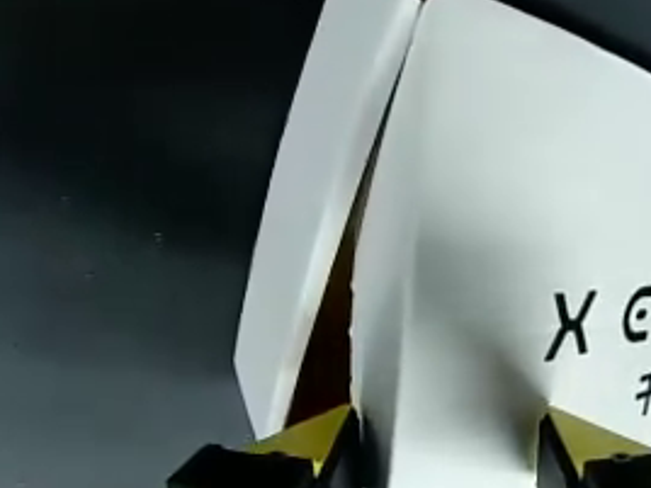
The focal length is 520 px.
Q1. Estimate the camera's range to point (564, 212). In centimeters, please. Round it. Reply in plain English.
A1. Point (564, 212) sits 10 centimeters from the camera.

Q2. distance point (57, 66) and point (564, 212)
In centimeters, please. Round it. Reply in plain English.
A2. From point (57, 66) to point (564, 212) it is 12 centimeters.

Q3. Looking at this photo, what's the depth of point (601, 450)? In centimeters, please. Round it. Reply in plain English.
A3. From where the picture was taken, point (601, 450) is about 9 centimeters away.

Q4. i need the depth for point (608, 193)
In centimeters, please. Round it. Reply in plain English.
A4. The camera sees point (608, 193) at a depth of 11 centimeters.

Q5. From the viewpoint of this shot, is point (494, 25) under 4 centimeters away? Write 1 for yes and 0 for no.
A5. 0

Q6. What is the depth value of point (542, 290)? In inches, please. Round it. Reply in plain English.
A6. From where the picture was taken, point (542, 290) is about 4 inches away.

